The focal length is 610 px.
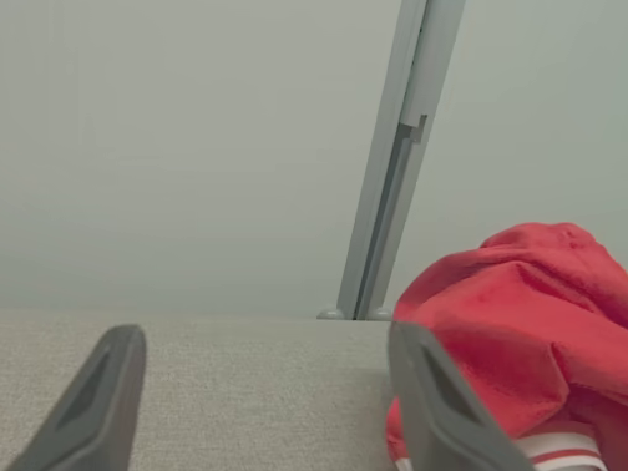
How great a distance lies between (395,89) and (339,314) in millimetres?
289

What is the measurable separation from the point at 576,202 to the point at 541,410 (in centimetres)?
66.9

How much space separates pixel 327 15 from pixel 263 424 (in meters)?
0.49

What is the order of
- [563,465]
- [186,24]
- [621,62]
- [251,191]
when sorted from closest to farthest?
[563,465] → [186,24] → [251,191] → [621,62]

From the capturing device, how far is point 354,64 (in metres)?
0.71

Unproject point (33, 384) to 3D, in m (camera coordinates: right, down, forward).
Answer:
(-0.159, 0.084, 0.331)

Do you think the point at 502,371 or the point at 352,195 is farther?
the point at 352,195

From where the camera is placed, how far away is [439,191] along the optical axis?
2.639 ft

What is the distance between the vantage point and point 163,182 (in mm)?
691

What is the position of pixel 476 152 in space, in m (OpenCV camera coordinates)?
(0.204, -0.103, 0.797)

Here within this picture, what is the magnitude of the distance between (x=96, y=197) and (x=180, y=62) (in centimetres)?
17.2

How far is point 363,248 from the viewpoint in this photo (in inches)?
31.52

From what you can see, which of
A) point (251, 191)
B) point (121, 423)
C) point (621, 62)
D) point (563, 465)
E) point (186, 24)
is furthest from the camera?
point (621, 62)

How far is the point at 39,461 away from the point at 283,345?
36.8cm

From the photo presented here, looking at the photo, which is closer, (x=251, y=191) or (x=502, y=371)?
(x=502, y=371)

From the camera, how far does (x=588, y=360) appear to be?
0.818ft

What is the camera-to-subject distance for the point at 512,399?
0.26 meters

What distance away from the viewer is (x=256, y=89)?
68.7cm

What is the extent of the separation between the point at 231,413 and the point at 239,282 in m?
0.43

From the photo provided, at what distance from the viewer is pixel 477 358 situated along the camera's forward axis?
278mm

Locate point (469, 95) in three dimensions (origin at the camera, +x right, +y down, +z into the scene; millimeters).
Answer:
(186, -167, 767)

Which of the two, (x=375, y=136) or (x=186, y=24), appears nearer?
(x=186, y=24)

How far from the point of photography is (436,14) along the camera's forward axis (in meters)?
0.72
